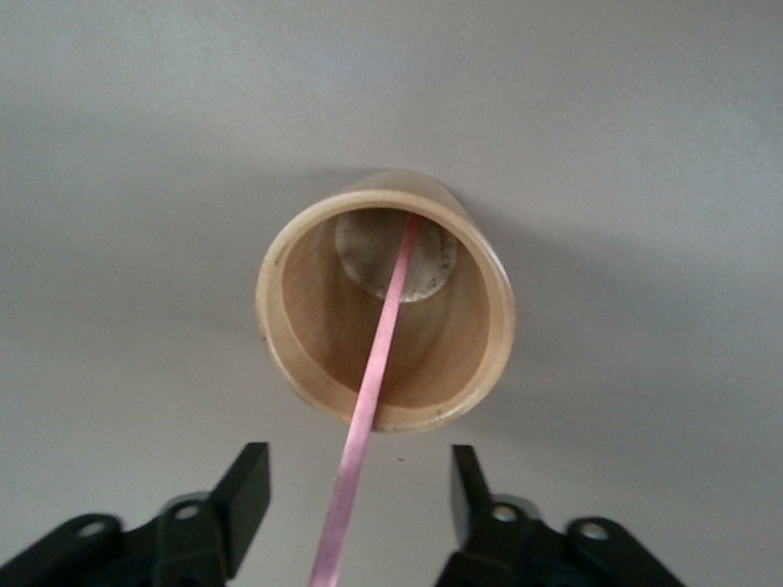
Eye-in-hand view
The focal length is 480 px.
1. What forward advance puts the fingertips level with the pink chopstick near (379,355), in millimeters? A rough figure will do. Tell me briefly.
18 millimeters or so.
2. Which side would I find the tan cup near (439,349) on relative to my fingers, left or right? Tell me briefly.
Pretty sure it's right.
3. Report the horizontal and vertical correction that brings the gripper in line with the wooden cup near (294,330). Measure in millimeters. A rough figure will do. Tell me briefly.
Roughly 24 millimeters left and 47 millimeters up.
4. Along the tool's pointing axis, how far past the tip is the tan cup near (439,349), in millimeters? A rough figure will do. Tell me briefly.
Estimated 46 millimeters.
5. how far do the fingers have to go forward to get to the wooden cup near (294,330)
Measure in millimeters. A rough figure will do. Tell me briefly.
Something like 8 millimeters.
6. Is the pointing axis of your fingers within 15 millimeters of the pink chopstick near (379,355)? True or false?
false
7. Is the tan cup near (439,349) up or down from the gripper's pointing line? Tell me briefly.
Go up.
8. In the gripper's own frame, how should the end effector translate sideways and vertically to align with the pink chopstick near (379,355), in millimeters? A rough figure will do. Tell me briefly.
You'd move 5 millimeters right and 36 millimeters up.
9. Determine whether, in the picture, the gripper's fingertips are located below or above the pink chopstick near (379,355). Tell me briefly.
In the picture, the gripper's fingertips are below the pink chopstick near (379,355).
